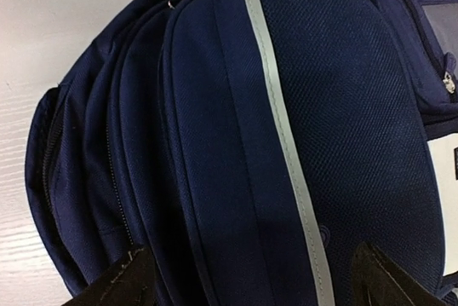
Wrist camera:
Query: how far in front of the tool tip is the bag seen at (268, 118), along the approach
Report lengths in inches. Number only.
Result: 2.4
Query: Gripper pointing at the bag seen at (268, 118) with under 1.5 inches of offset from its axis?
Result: yes
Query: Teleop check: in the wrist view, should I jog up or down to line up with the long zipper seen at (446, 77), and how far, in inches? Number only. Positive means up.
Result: 0.9
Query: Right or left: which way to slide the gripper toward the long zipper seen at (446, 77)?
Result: right
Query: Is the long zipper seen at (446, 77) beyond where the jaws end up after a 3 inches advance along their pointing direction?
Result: yes
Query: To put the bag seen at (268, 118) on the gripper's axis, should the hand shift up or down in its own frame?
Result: up
